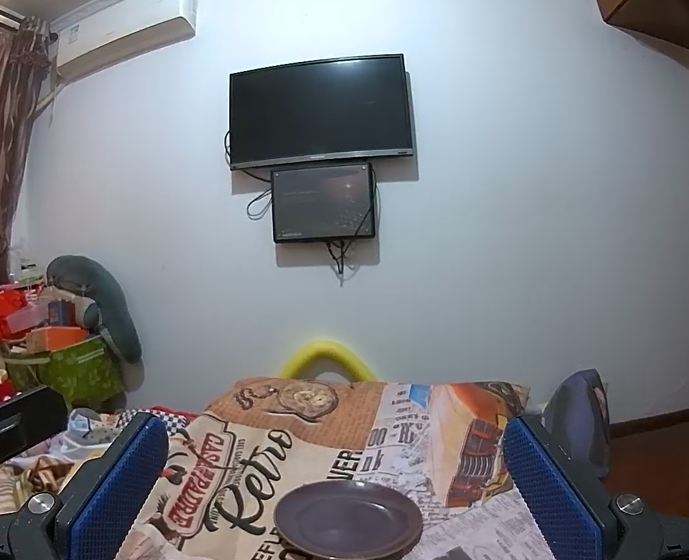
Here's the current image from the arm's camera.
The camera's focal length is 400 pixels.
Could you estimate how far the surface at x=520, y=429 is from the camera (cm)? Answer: 10.2 cm
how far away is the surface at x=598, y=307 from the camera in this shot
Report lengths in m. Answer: 1.485 m
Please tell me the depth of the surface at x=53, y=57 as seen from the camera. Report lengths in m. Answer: 1.634 m
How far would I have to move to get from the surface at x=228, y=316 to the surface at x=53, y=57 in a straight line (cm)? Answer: 195.8 cm
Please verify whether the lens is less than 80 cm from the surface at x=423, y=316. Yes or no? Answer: no
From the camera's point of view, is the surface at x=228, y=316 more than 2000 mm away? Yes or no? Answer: no
